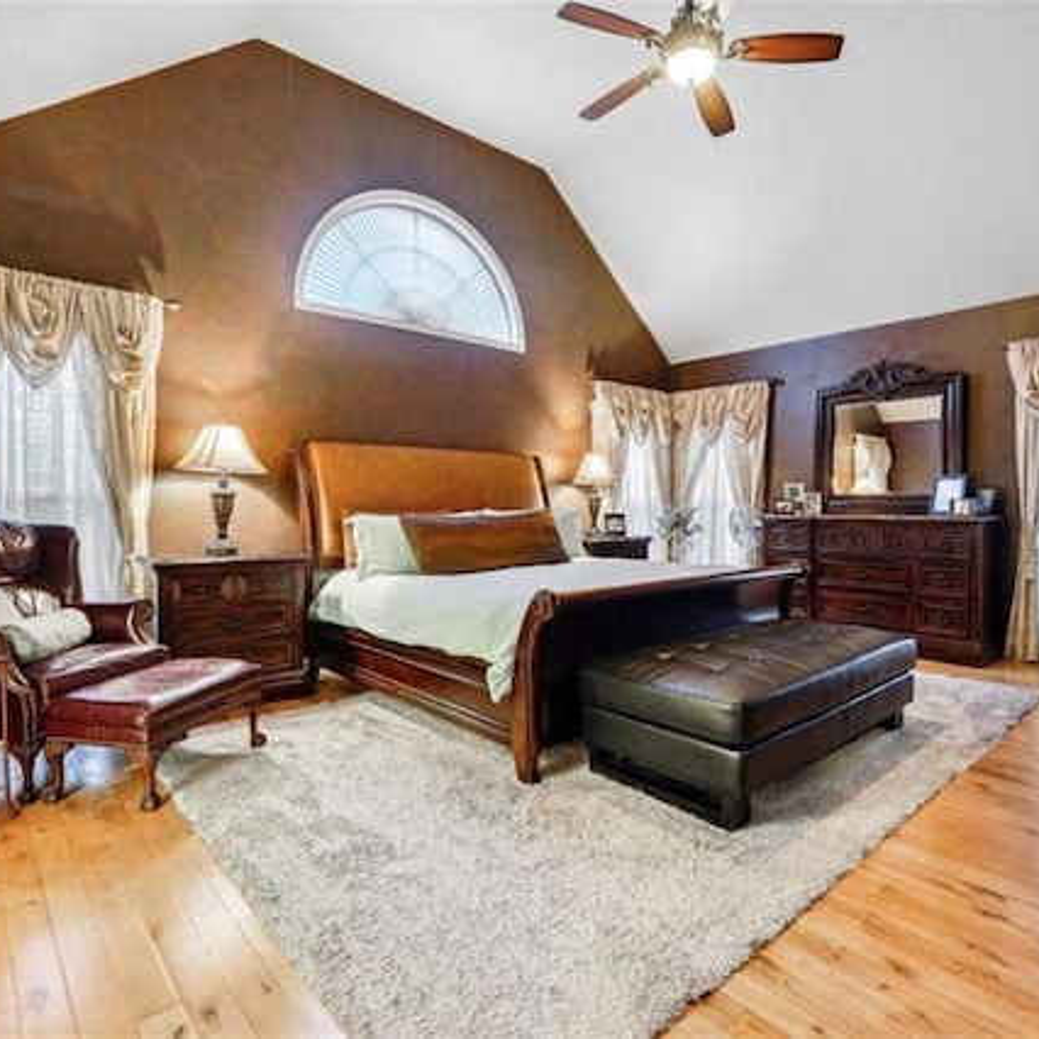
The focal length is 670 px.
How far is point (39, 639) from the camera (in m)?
2.77
